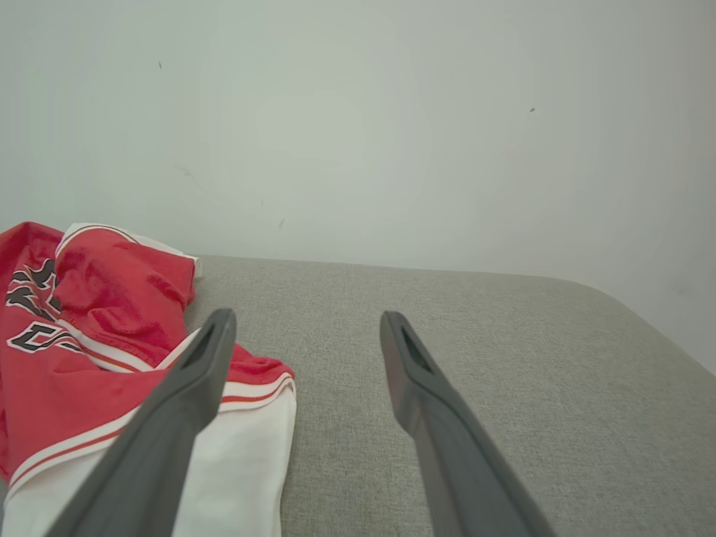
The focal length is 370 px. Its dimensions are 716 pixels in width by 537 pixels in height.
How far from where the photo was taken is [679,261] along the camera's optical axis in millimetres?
701

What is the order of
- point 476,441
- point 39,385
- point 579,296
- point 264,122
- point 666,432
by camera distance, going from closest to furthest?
point 476,441 → point 39,385 → point 666,432 → point 579,296 → point 264,122

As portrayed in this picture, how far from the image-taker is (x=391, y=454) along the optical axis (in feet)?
0.723

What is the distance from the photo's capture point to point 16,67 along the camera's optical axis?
50.5cm

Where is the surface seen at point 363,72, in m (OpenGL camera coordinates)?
(0.007, 0.287, -0.539)

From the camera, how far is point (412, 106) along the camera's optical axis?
1.847 feet

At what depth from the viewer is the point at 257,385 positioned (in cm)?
19.7

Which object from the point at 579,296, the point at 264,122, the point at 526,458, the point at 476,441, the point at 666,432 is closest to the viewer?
the point at 476,441

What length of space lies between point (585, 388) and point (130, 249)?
377mm

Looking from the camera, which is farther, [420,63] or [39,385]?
[420,63]

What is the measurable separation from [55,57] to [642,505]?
2.749 ft

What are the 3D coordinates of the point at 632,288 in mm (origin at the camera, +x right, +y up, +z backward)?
(497, -36, -723)

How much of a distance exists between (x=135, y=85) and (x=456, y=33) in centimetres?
48.6

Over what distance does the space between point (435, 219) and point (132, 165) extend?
20.83 inches

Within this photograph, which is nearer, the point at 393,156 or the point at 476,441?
the point at 476,441

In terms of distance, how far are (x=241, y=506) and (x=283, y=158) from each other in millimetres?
522

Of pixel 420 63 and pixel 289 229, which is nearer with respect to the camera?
pixel 420 63

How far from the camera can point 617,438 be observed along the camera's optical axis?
0.261 meters

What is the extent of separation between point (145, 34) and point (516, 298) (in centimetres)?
62.7

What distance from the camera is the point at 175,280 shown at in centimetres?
29.1

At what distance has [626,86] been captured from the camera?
56.4 centimetres

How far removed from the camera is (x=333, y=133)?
575 mm

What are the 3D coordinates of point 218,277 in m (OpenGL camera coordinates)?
(-0.157, -0.010, -0.396)
